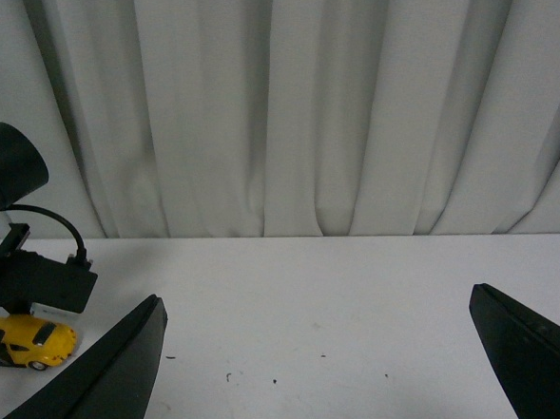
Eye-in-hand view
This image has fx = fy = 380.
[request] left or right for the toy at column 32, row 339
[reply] left
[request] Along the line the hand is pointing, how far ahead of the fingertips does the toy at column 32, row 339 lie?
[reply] 0.166 metres
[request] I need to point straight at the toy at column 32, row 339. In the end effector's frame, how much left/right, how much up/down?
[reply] left 0.230 metres, down 0.208 metres
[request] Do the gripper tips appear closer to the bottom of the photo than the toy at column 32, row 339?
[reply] no
